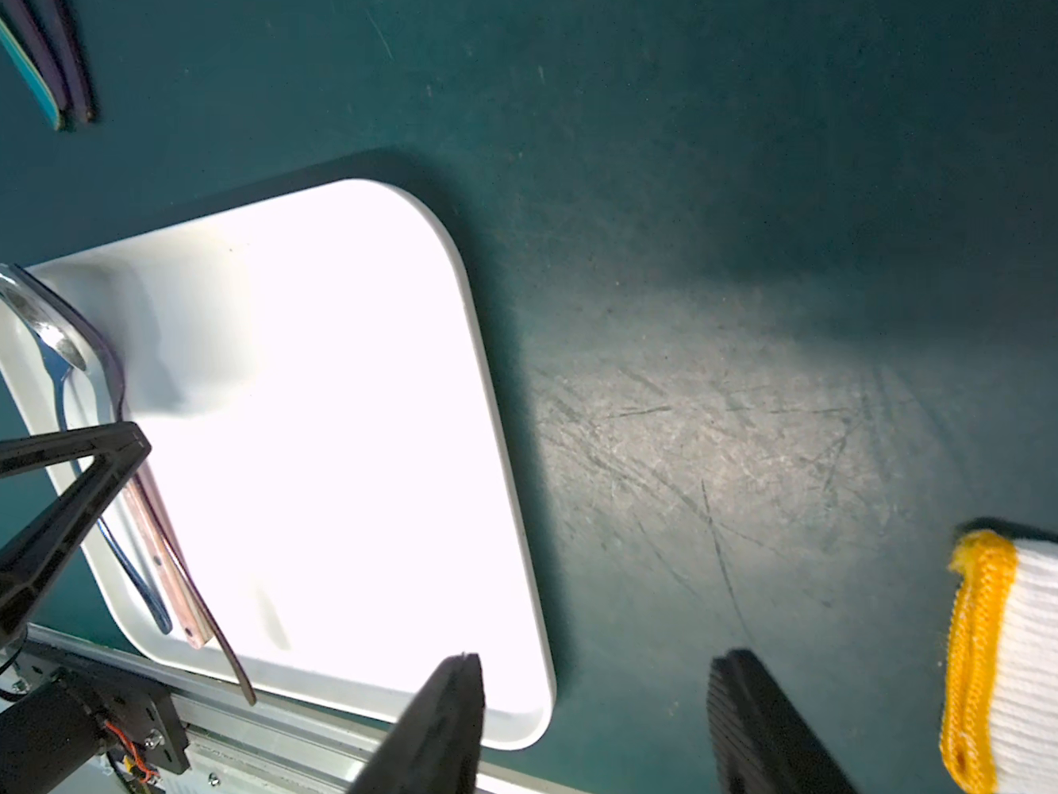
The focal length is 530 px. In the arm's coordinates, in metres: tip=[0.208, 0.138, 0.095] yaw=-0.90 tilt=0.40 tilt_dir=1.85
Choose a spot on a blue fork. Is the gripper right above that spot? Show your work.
Blue fork: at (59, 369)
Spot straight below the gripper: (699, 485)
Offset right in the image ≈ -0.338 m
Offset up in the image ≈ 0.005 m
Image right, in the arm's axes = (cos(yaw), sin(yaw)) = (cos(-0.90), sin(-0.90)) = (0.622, -0.783)
Image up, in the arm's axes = (-sin(yaw), cos(yaw)) = (0.783, 0.622)
Move = offset right × image right + offset up × image up = -0.338 × (0.622, -0.783) + 0.005 × (0.783, 0.622) = (-0.206, 0.268) m
New position = tip + move = (0.208, 0.138) + (-0.206, 0.268) = (0.002, 0.406) m
Distance to move = √((-0.206)² + 0.268²) = 0.338 m
Lined up (within 0.02 m)? 0.338 ≥ 0.02, so no
